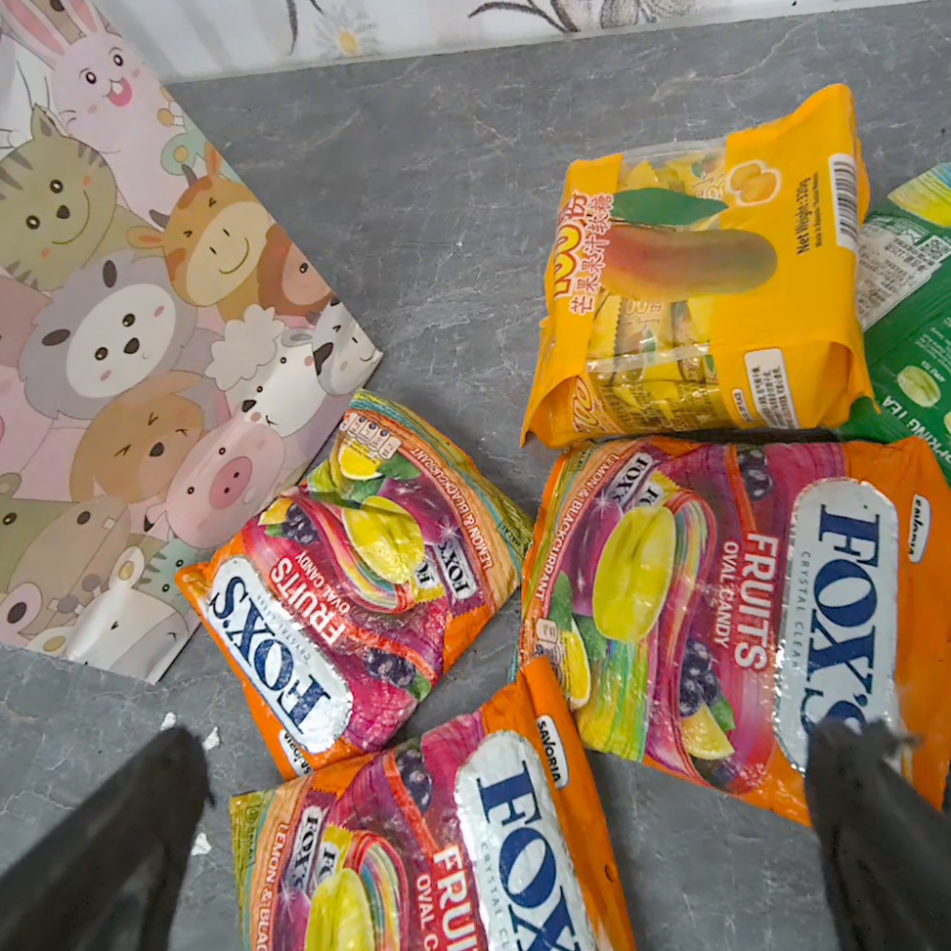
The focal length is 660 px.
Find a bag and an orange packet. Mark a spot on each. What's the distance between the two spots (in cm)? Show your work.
Bag: pixel (698, 326), depth ~ 26.2 cm
Orange packet: pixel (424, 864), depth ~ 23.8 cm
Offset in the image plane ~ 21.1 cm
Depth offset = 26.2 - 23.8 = 2.4 cm
Straight-line distance = sqrt(offset in the image plane**2 + depth offset**2) = sqrt(21.1**2 + 2.4**2) = 21.2 cm
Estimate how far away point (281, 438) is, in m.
0.36
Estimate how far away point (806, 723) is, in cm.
21.8
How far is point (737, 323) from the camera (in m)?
0.25
